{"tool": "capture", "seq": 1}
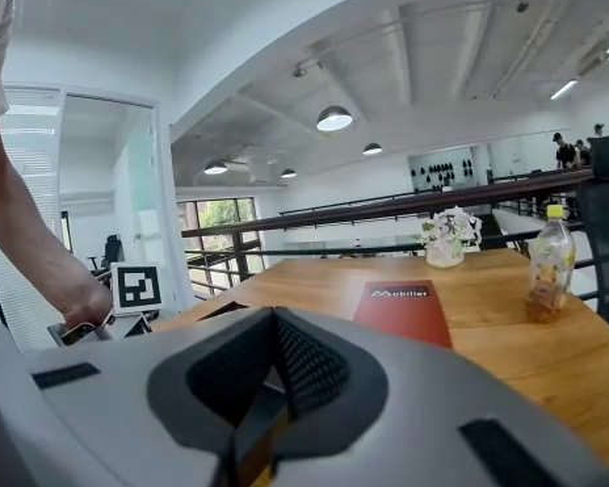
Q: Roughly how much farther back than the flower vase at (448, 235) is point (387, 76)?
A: 2.684 m
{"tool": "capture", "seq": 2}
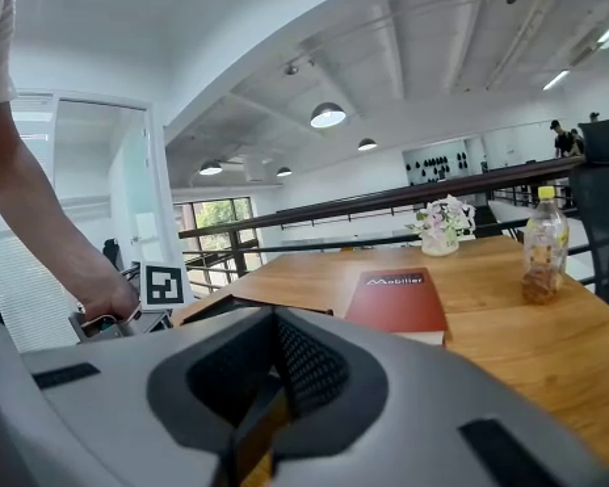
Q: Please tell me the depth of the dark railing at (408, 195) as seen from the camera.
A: 0.859 m
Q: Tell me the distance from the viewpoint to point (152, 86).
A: 1.340 m
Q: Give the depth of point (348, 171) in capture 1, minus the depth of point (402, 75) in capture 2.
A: 2.688 m
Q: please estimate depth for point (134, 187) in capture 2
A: 1.701 m
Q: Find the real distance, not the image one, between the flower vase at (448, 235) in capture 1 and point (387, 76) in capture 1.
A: 4.592 m
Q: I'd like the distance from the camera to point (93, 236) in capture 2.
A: 2.623 m
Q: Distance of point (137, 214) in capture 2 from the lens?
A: 1.788 m
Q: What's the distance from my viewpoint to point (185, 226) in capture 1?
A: 5.369 m
